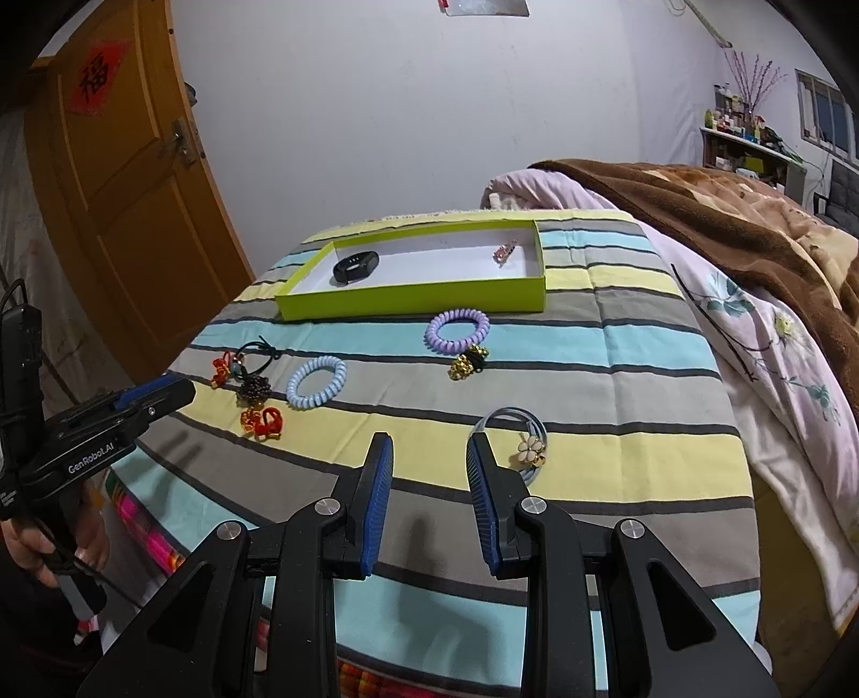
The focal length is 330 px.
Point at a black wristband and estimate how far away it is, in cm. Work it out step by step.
Position in the image: (359, 265)
Opposite edges: (332, 275), (378, 259)
Size in pixels = √((378 − 332)² + (275 − 259)²) = 49 px
Actual size ≈ 5.9 cm
Depth = focal length × actual size / size in pixels = 330 × 5.9 / 49 = 39.7 cm
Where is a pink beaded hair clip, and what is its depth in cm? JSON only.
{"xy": [505, 251], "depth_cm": 35.9}
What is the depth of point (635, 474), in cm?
14.7
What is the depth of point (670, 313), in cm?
22.8
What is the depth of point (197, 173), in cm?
75.1
